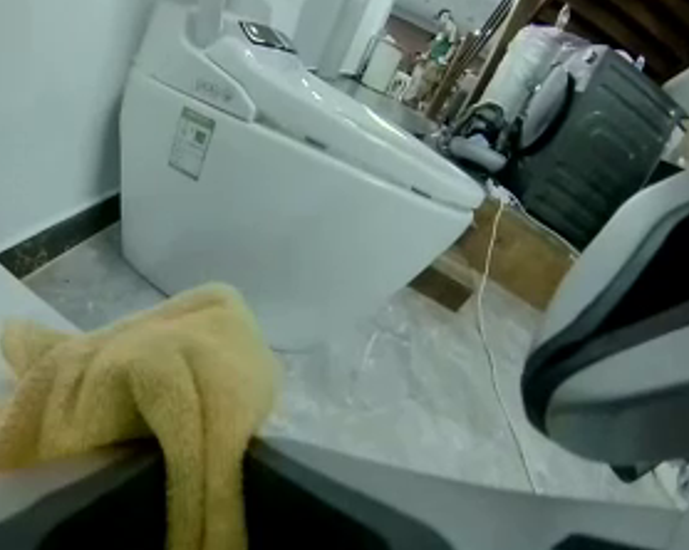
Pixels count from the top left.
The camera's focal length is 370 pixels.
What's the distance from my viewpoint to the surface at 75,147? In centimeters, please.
50.2 centimeters
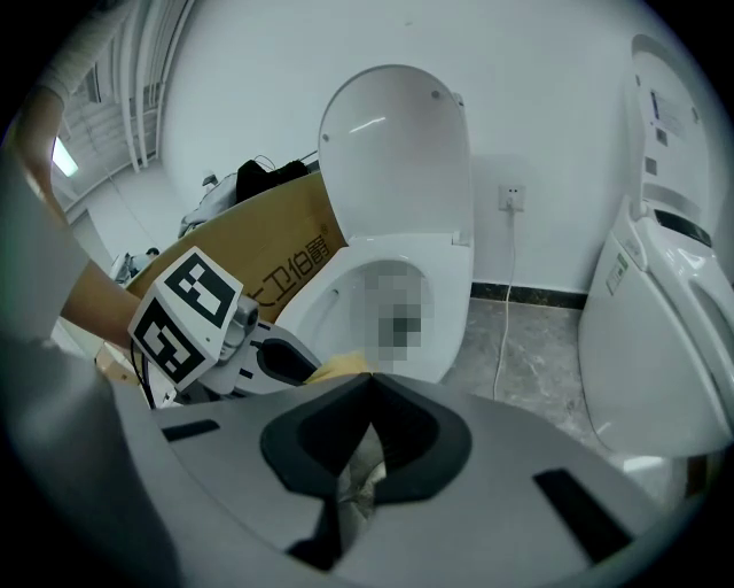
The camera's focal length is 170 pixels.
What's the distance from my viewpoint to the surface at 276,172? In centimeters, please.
39.4 centimeters
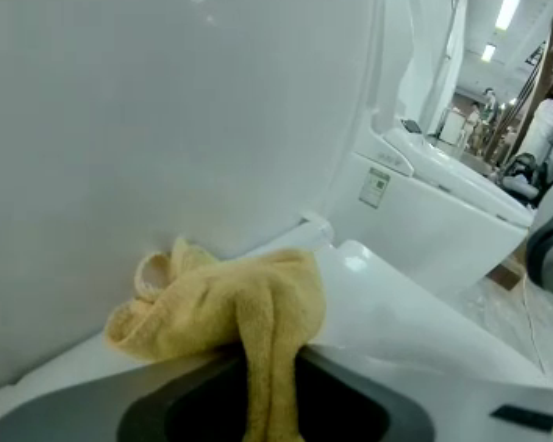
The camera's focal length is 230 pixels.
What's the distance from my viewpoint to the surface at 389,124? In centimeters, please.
56.2 centimeters
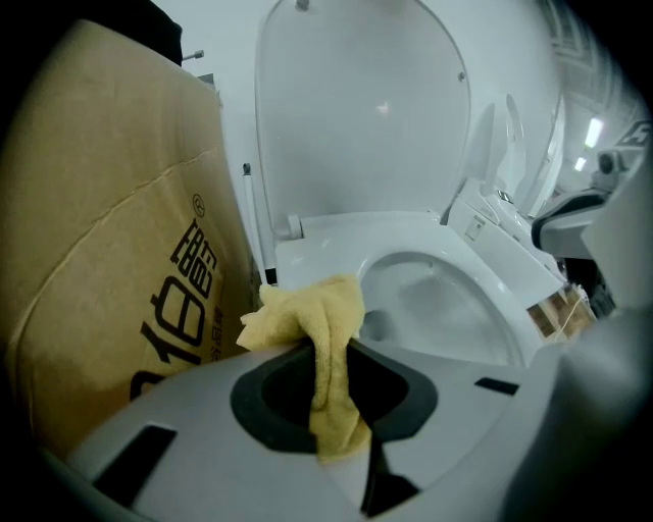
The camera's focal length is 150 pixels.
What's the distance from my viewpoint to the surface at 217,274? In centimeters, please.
20.4 centimeters
